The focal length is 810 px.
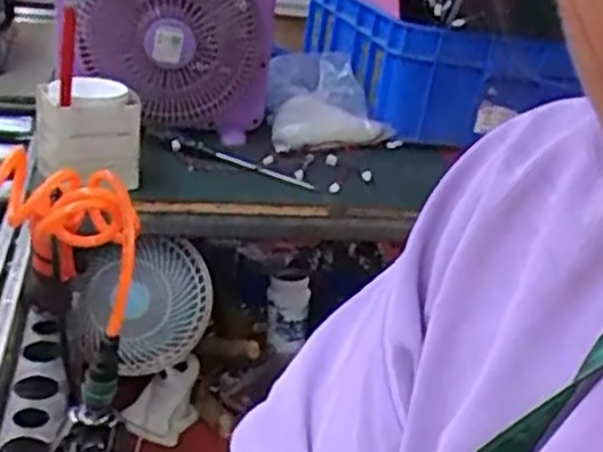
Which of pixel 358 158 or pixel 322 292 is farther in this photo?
pixel 322 292

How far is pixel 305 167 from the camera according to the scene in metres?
1.17

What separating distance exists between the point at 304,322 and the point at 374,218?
333 millimetres

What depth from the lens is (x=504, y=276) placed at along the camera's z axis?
24.7cm

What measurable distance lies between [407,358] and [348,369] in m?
0.06

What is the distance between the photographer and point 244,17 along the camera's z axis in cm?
121.1

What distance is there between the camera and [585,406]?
8.16 inches

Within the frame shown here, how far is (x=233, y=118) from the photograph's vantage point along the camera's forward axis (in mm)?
1252

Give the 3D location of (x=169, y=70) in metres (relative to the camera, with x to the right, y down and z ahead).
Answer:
(-0.186, -0.221, 1.155)

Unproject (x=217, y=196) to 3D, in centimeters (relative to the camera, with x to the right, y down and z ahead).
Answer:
(-10.8, -3.8, 105.0)

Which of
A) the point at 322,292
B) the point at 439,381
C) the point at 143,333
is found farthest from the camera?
the point at 322,292

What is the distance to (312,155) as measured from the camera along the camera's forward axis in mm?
1212

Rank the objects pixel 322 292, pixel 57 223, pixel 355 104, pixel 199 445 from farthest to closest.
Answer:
pixel 322 292
pixel 355 104
pixel 199 445
pixel 57 223

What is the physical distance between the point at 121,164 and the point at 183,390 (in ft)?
1.30

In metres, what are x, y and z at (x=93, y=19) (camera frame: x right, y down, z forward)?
(-0.265, -0.263, 1.044)

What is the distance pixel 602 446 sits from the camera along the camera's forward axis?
20.2 centimetres

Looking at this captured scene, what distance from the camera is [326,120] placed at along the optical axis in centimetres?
130.4

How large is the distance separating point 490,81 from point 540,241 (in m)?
1.13

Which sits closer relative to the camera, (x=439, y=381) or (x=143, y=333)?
(x=439, y=381)

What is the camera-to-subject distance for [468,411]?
244 mm

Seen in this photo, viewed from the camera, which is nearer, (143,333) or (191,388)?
(143,333)

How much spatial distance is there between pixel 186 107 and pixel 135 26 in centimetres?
13.7

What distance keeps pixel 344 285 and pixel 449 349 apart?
128.4 cm
